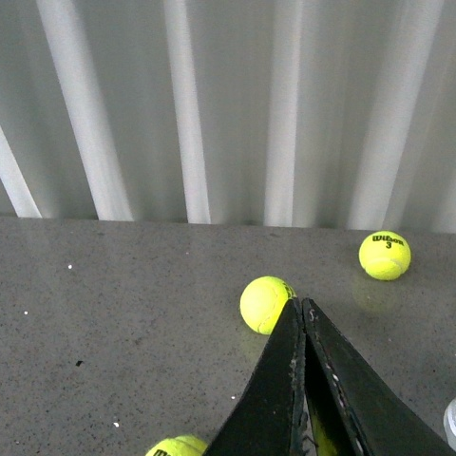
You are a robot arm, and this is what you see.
1. Width of the ball located at [384, 251] please. [cm] Roughly is fine. Leave out the unit.
7
